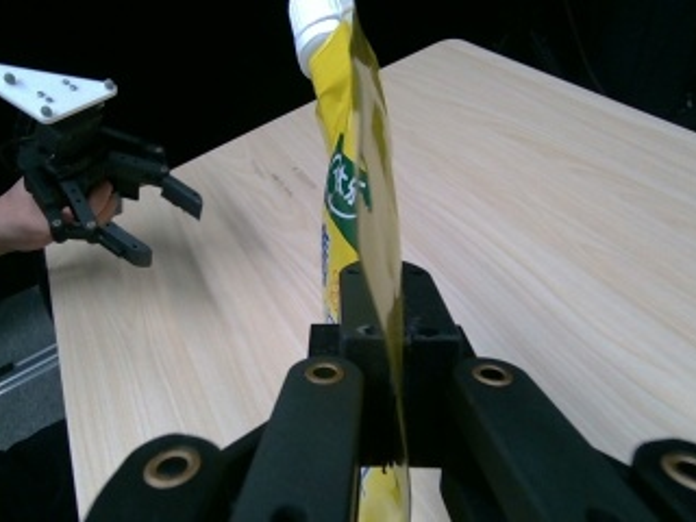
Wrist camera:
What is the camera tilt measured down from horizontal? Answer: 46 deg
